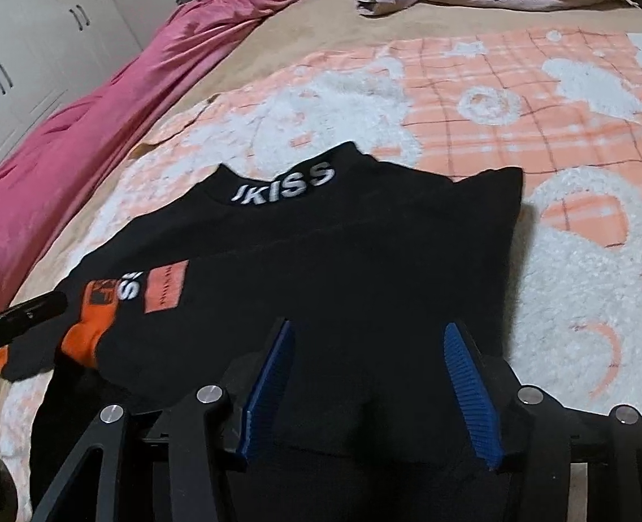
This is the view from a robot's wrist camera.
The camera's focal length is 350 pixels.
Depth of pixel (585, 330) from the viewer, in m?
Looks like 0.139 m.
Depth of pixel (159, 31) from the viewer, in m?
Looks like 1.150 m.
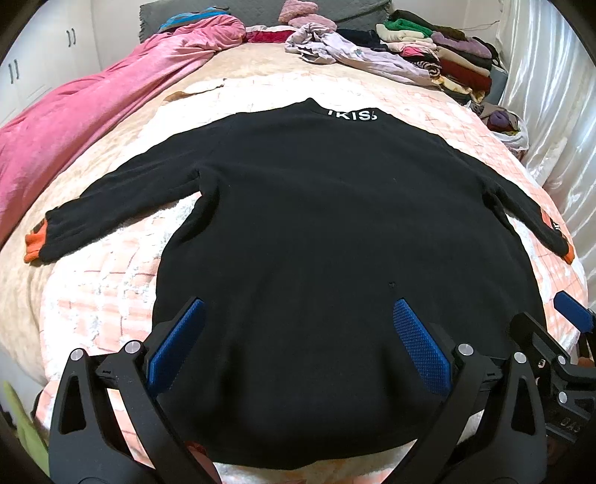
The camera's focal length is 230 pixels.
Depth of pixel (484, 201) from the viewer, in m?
Looks like 0.253 m.
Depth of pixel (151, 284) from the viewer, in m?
Looks like 0.167 m.
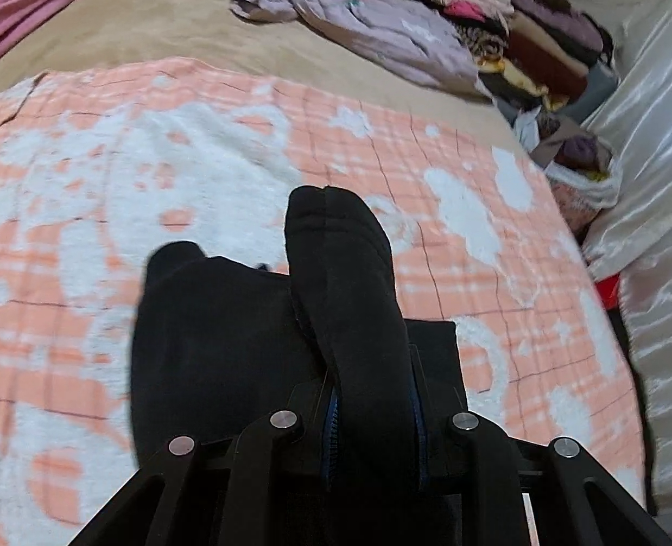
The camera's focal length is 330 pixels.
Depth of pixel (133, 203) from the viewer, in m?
Looks like 0.239 m.
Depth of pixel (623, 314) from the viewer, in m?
Looks like 1.105 m.
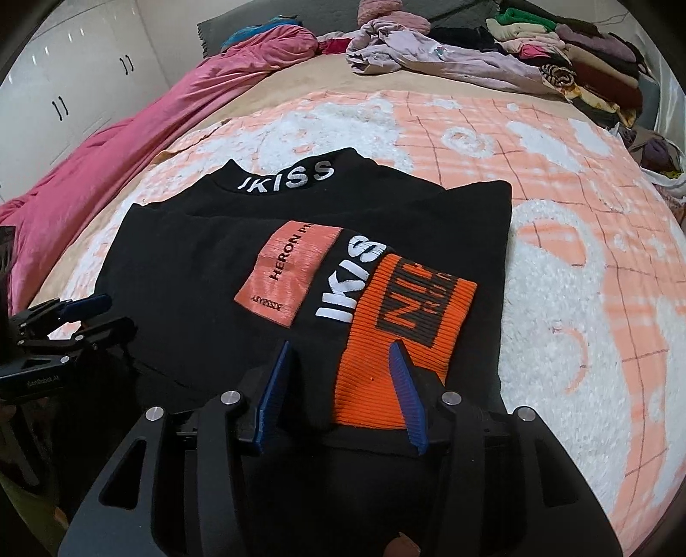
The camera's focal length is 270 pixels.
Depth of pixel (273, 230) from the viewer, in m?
Looks like 0.171 m.
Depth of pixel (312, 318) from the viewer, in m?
Looks like 0.133 m.
